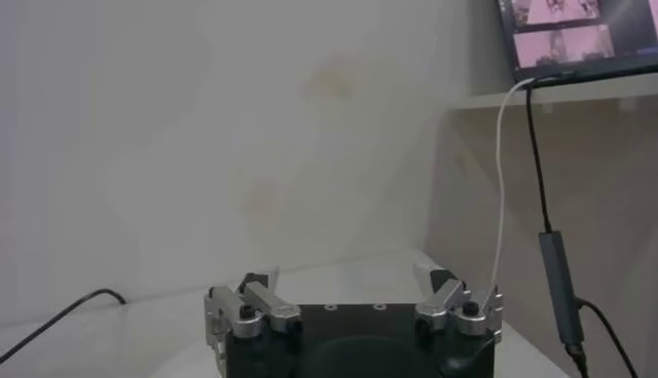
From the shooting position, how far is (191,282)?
0.594 meters

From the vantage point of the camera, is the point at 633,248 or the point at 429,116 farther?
the point at 633,248

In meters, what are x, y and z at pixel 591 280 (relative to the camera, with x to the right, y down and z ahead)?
(0.559, 0.184, 0.720)

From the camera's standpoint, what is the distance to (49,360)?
0.439 m

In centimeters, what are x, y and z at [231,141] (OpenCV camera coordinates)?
(-16.8, -9.1, 56.9)

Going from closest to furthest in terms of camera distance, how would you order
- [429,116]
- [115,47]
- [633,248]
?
[115,47] < [429,116] < [633,248]

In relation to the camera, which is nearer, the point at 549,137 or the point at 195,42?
the point at 195,42

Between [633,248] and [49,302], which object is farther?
[633,248]

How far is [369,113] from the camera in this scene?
601mm

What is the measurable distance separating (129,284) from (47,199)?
0.184m

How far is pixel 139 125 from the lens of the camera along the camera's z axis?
54.1 centimetres

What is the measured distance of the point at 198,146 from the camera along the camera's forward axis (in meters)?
0.561

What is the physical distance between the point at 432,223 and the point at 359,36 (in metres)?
0.365

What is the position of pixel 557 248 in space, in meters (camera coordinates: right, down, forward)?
(0.257, 0.060, 0.381)

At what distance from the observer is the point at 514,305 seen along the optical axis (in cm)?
70.2

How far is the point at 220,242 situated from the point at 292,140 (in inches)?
8.62

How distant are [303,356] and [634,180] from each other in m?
0.858

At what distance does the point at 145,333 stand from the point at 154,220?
0.183 meters

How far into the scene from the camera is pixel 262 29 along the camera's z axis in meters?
0.550

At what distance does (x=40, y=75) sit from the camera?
1.663ft

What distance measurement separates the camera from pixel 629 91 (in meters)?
0.304

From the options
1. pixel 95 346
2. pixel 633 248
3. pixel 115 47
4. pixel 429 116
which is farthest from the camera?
pixel 633 248

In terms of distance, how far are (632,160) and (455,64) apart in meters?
0.431
